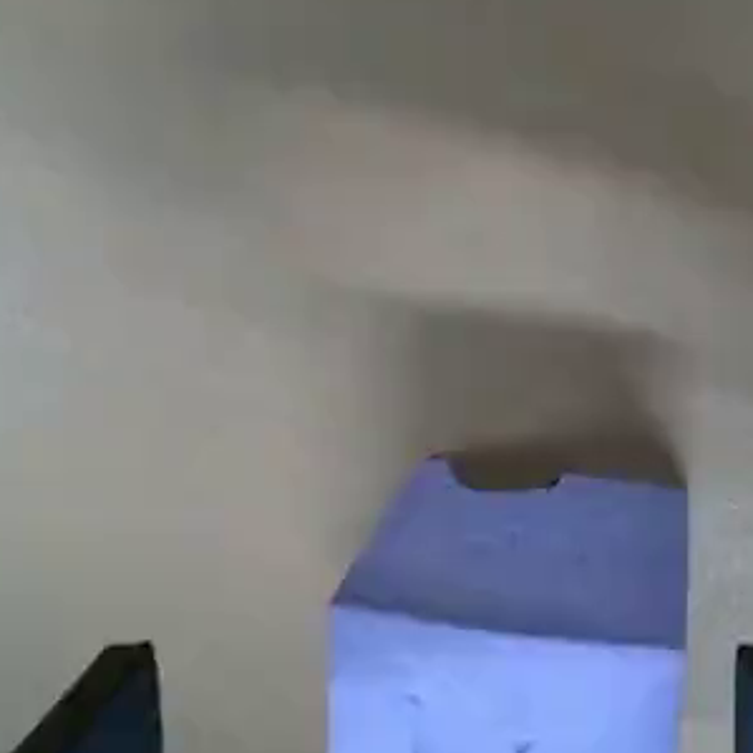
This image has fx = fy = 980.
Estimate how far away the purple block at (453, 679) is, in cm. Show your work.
Actual size ≈ 5.3 cm
Edges: (327, 676), (680, 685)
Apparent size = √((680 − 327)² + (685 − 676)²) = 353 px
Distance from the camera = focal length × actual size ÷ apparent size = 980 × 5.3 ÷ 353 = 14.7 cm
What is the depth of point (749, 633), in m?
0.210
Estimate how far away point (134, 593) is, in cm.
23.2
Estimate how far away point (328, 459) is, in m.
0.214
